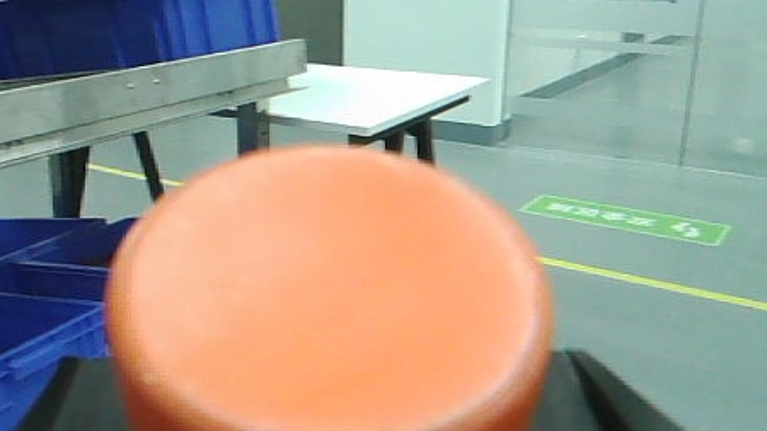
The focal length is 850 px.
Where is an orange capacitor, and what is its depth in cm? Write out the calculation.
Position in the image: (329, 363)
Endpoints: (120, 380), (542, 380)
Apparent size = 542 − 120 = 422 px
Actual size ≈ 3.8 cm
Distance from the camera = focal length × actual size ÷ apparent size = 850 × 3.8 ÷ 422 = 7.7 cm
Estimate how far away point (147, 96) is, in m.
1.191
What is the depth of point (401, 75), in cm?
275.1
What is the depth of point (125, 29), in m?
1.319
